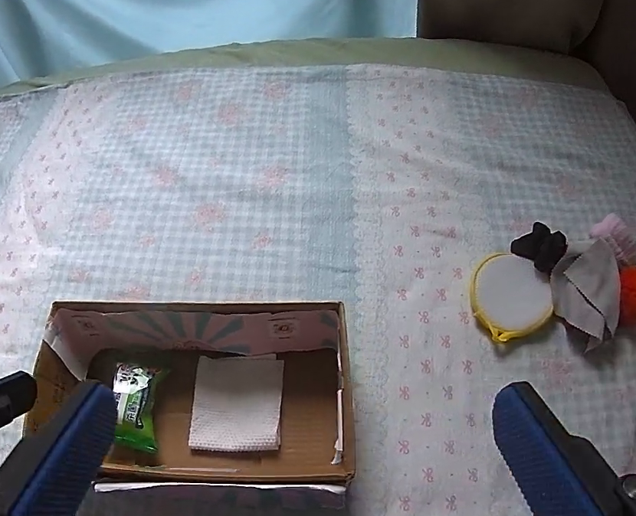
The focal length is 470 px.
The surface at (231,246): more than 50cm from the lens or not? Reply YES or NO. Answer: YES
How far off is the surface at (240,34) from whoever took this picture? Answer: 108.4cm
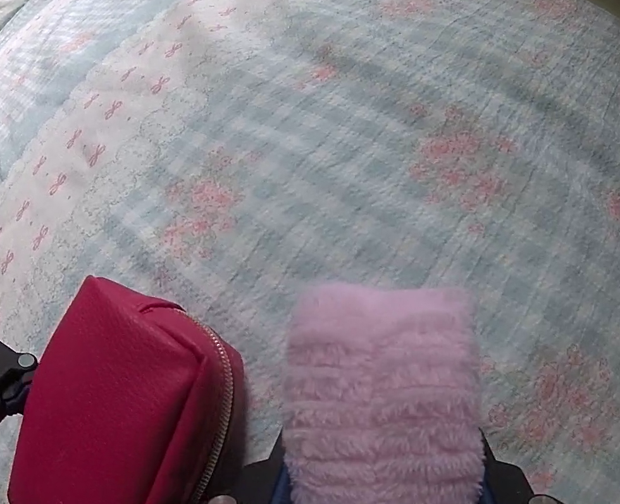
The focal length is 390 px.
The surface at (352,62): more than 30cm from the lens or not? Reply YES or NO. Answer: NO
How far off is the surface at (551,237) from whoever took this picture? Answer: 13.6cm
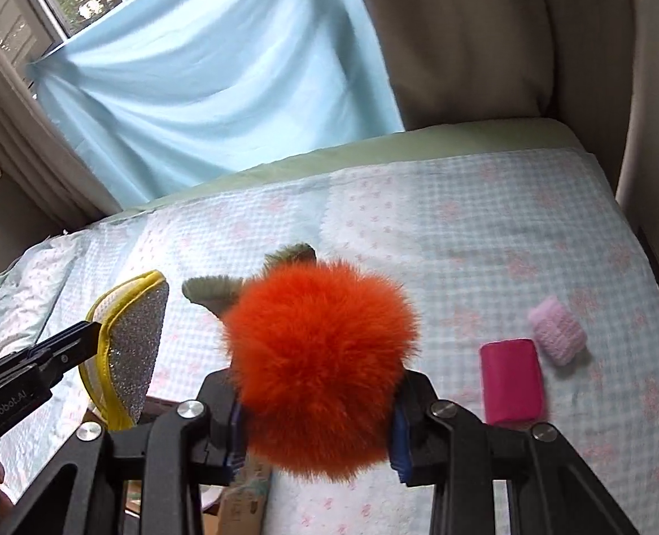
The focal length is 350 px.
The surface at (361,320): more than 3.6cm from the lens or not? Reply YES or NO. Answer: YES
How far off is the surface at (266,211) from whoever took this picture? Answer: 73.2cm
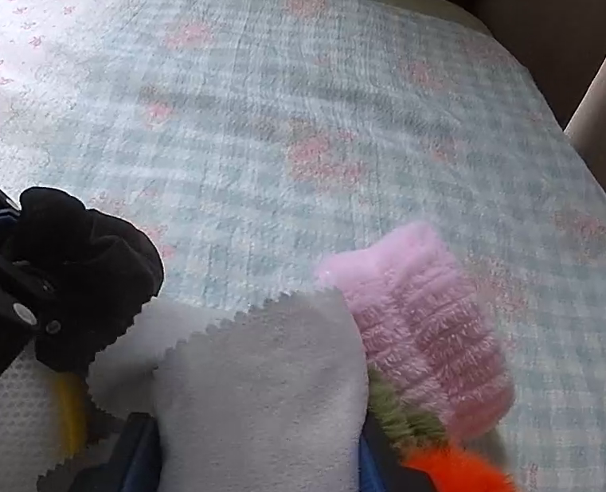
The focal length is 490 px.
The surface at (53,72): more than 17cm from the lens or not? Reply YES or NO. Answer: YES
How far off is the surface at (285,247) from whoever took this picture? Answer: 21.8cm
